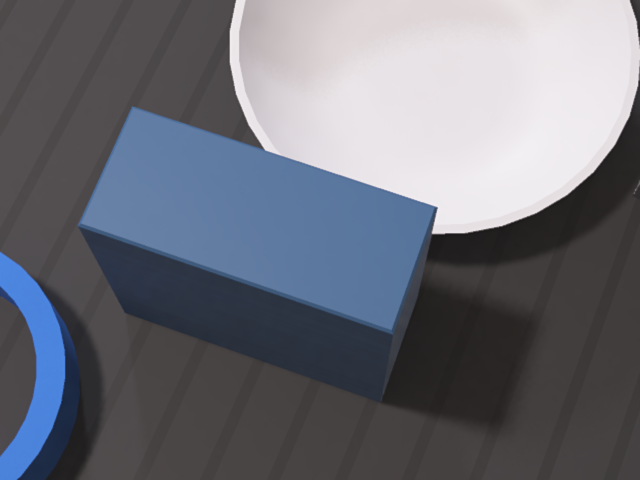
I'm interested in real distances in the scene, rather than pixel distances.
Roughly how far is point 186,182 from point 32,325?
83 mm

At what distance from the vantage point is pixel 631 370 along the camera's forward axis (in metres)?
0.403

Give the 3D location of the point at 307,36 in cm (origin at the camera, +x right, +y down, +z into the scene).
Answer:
(-0.4, -7.2, 43.7)

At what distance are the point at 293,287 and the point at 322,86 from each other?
0.418ft

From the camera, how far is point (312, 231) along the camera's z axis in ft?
1.086

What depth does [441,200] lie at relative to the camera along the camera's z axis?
41.2 centimetres

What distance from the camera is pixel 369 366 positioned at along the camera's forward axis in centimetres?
36.1

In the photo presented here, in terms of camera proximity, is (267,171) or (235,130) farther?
(235,130)

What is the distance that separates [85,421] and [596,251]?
179 mm

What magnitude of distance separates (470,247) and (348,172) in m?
0.048

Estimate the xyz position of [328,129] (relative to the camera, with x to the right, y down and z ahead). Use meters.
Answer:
(0.003, -0.038, 0.427)

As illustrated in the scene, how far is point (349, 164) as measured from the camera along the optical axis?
1.377ft

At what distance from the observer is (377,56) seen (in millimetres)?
438

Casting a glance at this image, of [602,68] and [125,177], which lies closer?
[125,177]

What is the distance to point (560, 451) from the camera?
1.293 feet

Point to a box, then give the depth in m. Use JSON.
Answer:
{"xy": [258, 251], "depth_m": 0.329}

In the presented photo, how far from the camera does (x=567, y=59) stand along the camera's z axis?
0.431 meters

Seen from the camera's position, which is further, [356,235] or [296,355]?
[296,355]
